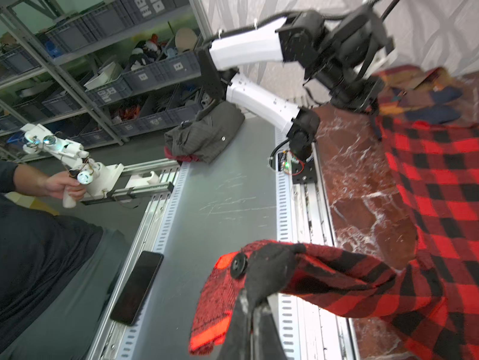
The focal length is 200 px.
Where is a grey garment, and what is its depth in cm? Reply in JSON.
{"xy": [201, 139], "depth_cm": 73.3}
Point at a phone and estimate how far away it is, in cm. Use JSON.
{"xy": [127, 306], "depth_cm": 50.7}
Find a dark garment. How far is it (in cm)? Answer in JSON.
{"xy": [30, 248], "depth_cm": 64.2}
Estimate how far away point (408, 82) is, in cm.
65.0
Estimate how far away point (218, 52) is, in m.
0.447
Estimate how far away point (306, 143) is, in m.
0.543
